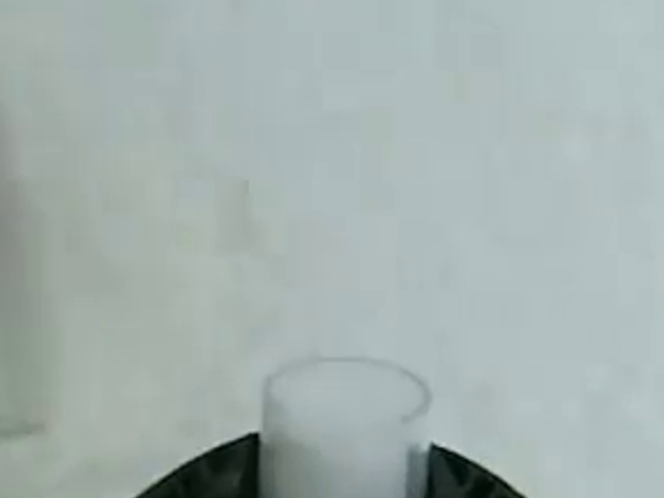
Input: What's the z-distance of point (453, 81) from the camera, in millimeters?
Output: 261 millimeters
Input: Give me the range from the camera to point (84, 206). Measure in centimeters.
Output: 26.5 centimeters
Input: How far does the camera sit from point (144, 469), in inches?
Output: 10.3 inches
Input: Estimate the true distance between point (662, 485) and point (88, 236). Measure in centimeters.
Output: 15.7 centimeters
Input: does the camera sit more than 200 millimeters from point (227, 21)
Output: yes
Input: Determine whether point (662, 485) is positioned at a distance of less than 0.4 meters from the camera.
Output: yes
